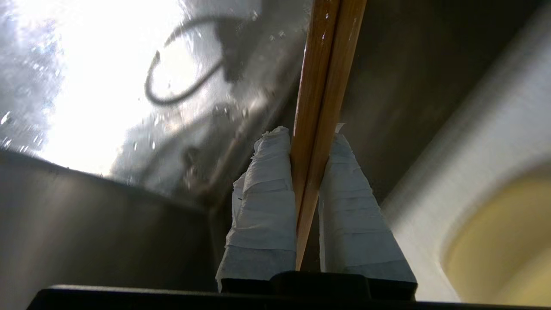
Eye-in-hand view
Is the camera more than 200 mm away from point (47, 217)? Yes
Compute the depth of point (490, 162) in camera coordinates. 166 mm
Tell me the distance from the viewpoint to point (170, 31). 279 mm
